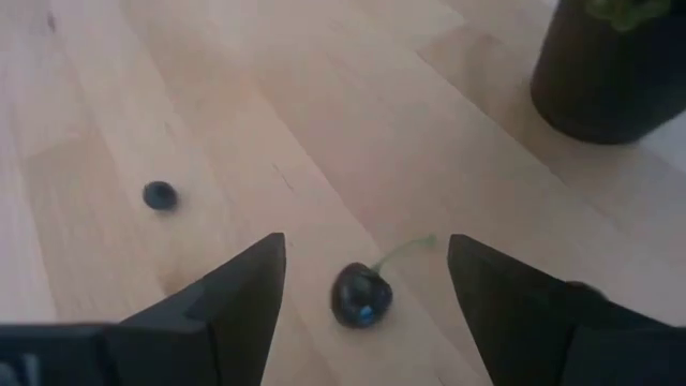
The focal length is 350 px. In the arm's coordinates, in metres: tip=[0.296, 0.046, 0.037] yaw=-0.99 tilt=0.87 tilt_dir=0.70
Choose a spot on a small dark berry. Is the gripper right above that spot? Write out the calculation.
Small dark berry: pixel (159, 193)
Going straight down, the gripper lands at: (382, 287)
Offset right in the picture ~ -0.121 m
Offset up in the picture ~ 0.054 m
Picture right, in the arm's axes = (cos(yaw), sin(yaw)) = (cos(-0.99), sin(-0.99)) = (0.549, -0.836)
Picture up, in the arm's axes = (-sin(yaw), cos(yaw)) = (0.836, 0.549)
Move = offset right * picture right + offset up * picture up = -0.121 * (0.549, -0.836) + 0.054 * (0.836, 0.549) = (-0.021, 0.131) m
New position = tip + move = (0.296, 0.046) + (-0.021, 0.131) = (0.275, 0.177) m
Distance to move = sqrt((-0.021)**2 + 0.131**2) = 0.133 m
Lined up (within 0.02 m)? 0.133 >= 0.02, so no
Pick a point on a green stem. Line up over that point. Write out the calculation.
Green stem: pixel (401, 249)
Going straight down, the gripper lands at: (382, 287)
Offset right in the picture ~ 0.009 m
Offset up in the picture ~ 0.021 m
Picture right, in the arm's axes = (cos(yaw), sin(yaw)) = (cos(-0.99), sin(-0.99)) = (0.549, -0.836)
Picture up, in the arm's axes = (-sin(yaw), cos(yaw)) = (0.836, 0.549)
Move = offset right * picture right + offset up * picture up = 0.009 * (0.549, -0.836) + 0.021 * (0.836, 0.549) = (0.022, 0.004) m
New position = tip + move = (0.296, 0.046) + (0.022, 0.004) = (0.318, 0.050) m
Distance to move = sqrt(0.022**2 + 0.004**2) = 0.022 m
Lined up to begin with (within 0.02 m)? 0.022 >= 0.02, so no
